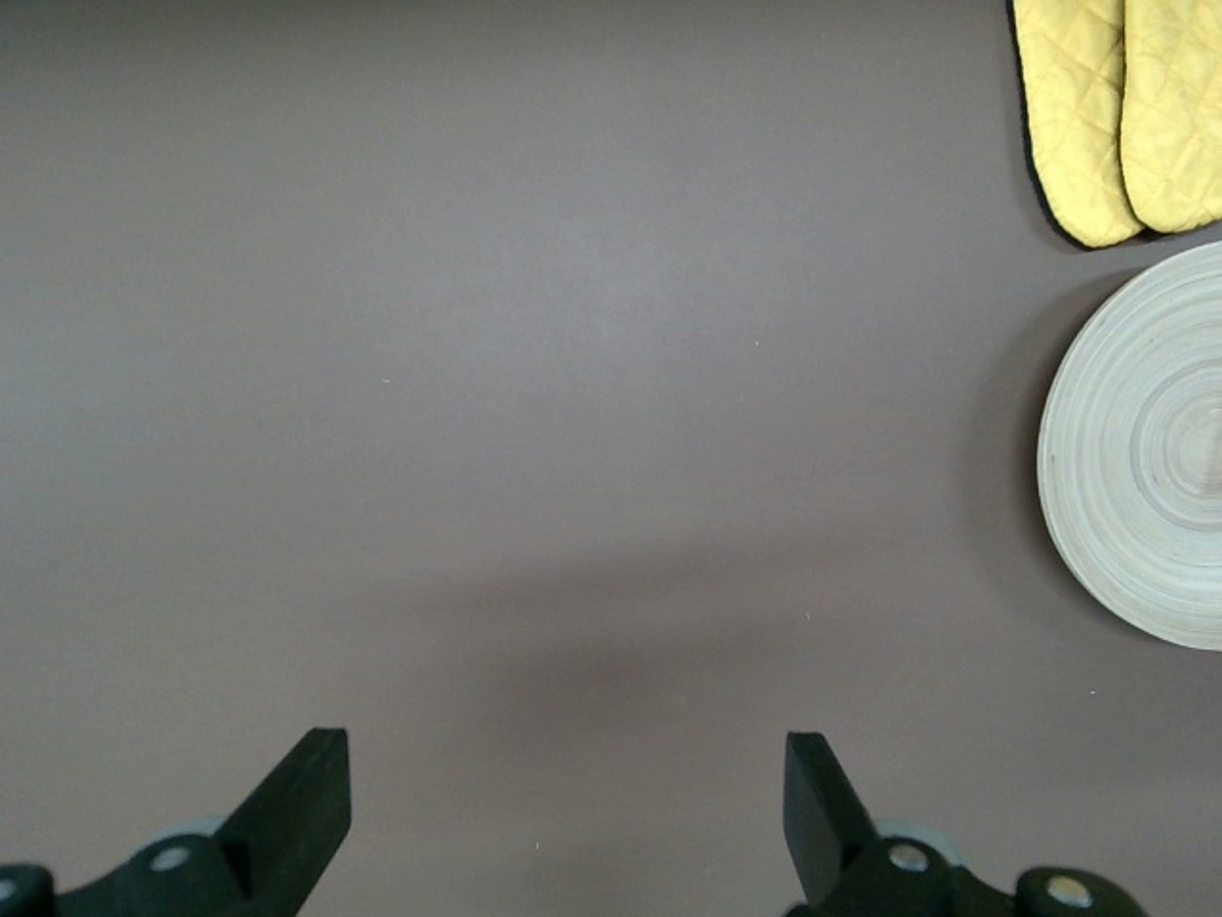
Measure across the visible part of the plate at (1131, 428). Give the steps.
Real span ≈ 25.4 cm
Edges: (1129, 283), (1129, 621)
Span in pixels = 621 − 283 = 338 px
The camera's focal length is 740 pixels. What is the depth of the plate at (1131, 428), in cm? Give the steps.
Distance = focal length × real span / span in pixels = 740 × 25.4 / 338 = 55.6 cm
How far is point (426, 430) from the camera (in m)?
0.559
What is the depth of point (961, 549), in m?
0.570
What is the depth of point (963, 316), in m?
0.555
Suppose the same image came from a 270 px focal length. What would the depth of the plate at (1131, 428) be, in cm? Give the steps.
Distance = focal length × real span / span in pixels = 270 × 25.4 / 338 = 20.3 cm
